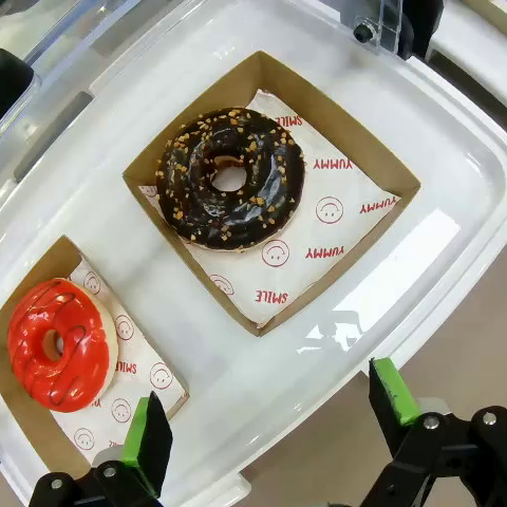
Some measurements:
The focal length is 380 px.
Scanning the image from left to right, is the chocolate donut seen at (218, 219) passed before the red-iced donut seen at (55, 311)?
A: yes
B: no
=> B
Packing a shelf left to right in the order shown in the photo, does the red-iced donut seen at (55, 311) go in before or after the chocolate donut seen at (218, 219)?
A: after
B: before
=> B
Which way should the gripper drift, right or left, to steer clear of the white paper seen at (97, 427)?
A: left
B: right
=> B
